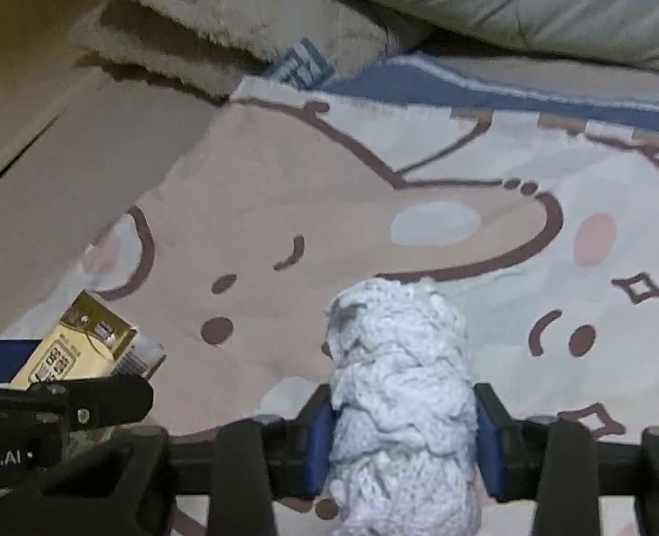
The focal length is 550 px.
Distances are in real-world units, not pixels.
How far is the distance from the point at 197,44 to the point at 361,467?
2.149 ft

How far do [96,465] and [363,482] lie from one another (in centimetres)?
5.4

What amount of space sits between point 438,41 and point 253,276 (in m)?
0.419

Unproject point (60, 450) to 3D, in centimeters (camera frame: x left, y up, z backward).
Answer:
(8.2, -5.4, -14.5)

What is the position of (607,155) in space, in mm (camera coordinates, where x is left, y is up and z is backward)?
(-210, 87, -376)

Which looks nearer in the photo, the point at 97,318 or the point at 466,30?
the point at 97,318

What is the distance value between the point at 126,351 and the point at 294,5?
0.520 metres

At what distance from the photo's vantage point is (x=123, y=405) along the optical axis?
177 millimetres

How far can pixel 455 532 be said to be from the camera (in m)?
0.102

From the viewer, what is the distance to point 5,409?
0.132 metres

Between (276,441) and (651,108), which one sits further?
(651,108)

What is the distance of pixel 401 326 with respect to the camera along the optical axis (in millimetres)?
125

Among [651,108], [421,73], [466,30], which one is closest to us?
[651,108]

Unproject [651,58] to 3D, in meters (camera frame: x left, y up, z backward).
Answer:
(-0.335, 0.225, -0.481)

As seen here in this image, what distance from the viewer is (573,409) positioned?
263 millimetres

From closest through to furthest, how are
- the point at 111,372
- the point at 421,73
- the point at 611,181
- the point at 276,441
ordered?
the point at 276,441, the point at 111,372, the point at 611,181, the point at 421,73

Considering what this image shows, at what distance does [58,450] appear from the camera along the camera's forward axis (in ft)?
0.472

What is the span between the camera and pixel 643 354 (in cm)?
27.1

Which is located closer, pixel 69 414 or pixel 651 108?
pixel 69 414

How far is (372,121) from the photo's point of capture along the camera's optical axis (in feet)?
1.574

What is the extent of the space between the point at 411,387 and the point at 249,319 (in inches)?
10.75

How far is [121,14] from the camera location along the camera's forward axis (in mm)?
707

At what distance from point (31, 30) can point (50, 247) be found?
581mm
